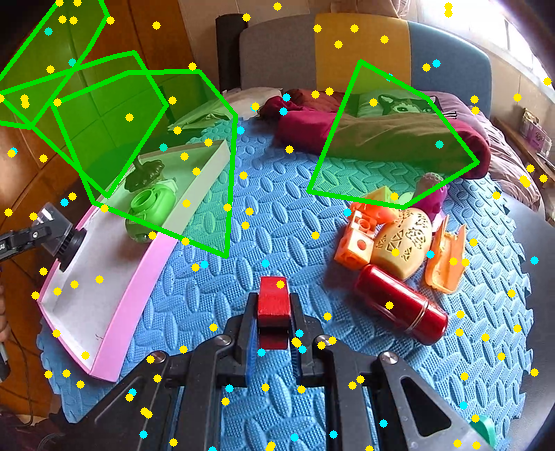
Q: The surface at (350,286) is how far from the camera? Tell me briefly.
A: I'd estimate 14.5 centimeters.
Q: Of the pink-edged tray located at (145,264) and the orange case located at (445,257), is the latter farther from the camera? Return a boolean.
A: false
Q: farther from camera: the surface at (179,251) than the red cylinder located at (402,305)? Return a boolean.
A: true
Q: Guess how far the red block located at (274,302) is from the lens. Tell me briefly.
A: Roughly 10.5 centimeters from the viewpoint.
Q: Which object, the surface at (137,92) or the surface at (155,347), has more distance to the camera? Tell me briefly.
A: I think the surface at (137,92).
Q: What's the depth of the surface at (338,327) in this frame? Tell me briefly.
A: Somewhere near 12.8 centimeters.
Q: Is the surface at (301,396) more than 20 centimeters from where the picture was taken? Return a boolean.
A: false
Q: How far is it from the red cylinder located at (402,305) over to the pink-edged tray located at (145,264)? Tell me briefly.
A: Best guess: 18.7 centimeters.
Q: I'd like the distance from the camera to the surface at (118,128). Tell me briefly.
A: I'd say 74.6 centimeters.
